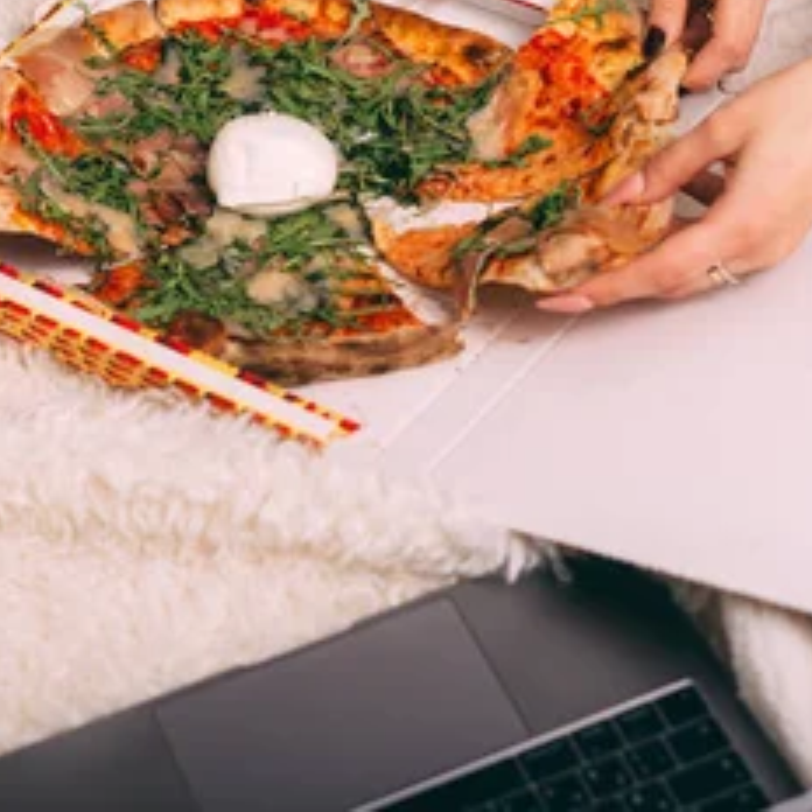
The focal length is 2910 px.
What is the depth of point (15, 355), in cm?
133.3
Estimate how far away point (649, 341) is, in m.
1.28
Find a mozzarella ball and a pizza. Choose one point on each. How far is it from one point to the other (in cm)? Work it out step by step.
Mozzarella ball: at (271, 166), depth ≈ 130.8 cm
Pizza: at (383, 190), depth ≈ 133.6 cm
Difference across the image ≈ 5.2 cm
Depth difference = 133.6 − 130.8 = 2.8 cm
Total distance = √(difference across the image² + depth difference²) = √(5.2² + 2.8²) = 5.9 cm
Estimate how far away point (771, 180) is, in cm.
126.3
